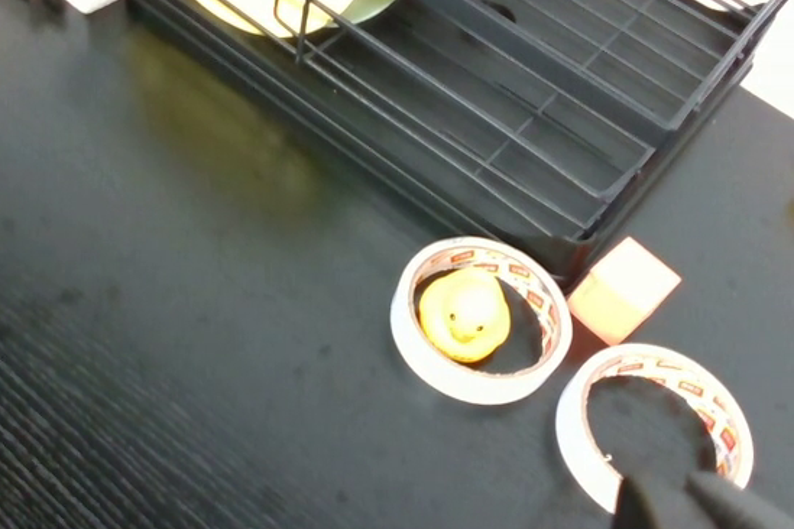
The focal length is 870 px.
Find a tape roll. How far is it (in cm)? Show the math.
Pixel: (467, 385)
Edges: (403, 270), (553, 370)
Size in the image = √((553 - 403)² + (370 - 270)²) = 180 px
True size ≈ 9.1 cm
Distance from the camera = focal length × true size / size in the image = 870 × 9.1 / 180 = 44.0 cm
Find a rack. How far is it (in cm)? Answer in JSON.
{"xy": [509, 158], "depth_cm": 52.0}
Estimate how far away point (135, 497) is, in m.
0.385
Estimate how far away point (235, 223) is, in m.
0.475
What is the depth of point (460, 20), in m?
0.414
